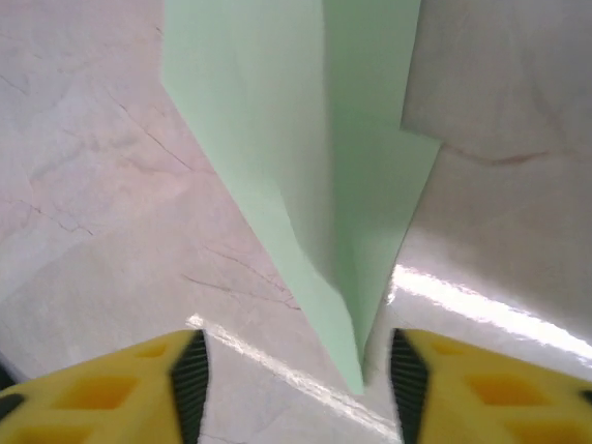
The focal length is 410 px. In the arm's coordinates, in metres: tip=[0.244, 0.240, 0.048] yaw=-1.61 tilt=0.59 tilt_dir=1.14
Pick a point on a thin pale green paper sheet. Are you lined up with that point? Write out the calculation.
Thin pale green paper sheet: at (289, 40)
Spot straight below the gripper: (369, 278)
Offset right in the picture: about -0.028 m
Offset up in the picture: about 0.073 m
Picture right, in the arm's axes = (cos(yaw), sin(yaw)) = (cos(-1.61), sin(-1.61)) = (-0.039, -0.999)
Picture up, in the arm's axes = (-sin(yaw), cos(yaw)) = (0.999, -0.039)
Move = offset right * picture right + offset up * picture up = -0.028 * (-0.039, -0.999) + 0.073 * (0.999, -0.039) = (0.074, 0.025) m
Goal = tip + move = (0.244, 0.240) + (0.074, 0.025) = (0.318, 0.265) m
Length of the move = sqrt(0.074^2 + 0.025^2) = 0.078 m
Lined up (within 0.02 m)? 0.078 >= 0.02, so no
